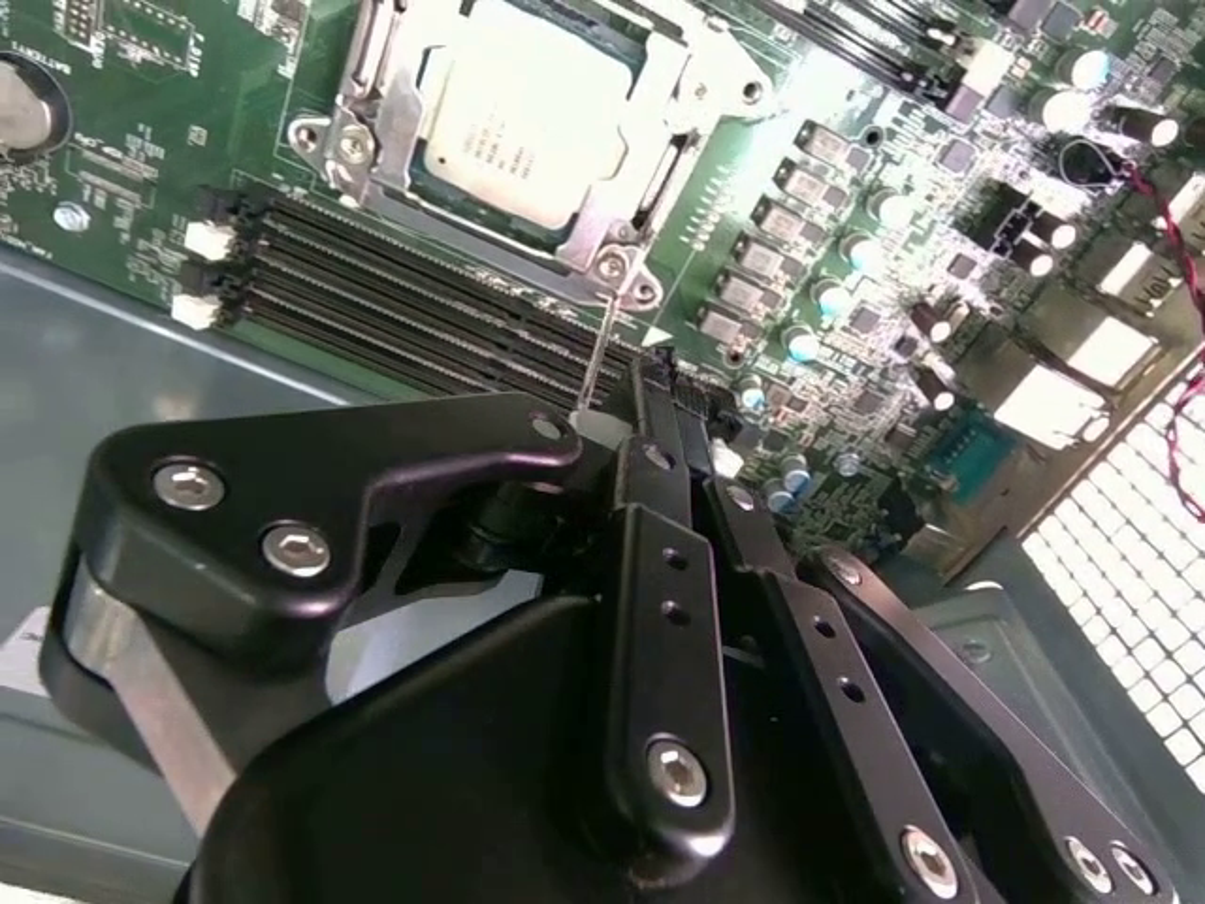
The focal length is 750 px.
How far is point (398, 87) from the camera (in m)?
0.172
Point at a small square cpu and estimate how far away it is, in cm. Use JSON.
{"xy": [518, 117], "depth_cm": 17.4}
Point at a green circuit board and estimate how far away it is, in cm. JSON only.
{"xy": [172, 142], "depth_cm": 18.5}
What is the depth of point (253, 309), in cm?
20.4
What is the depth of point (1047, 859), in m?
0.076
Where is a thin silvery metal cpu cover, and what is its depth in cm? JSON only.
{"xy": [386, 85], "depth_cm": 17.2}
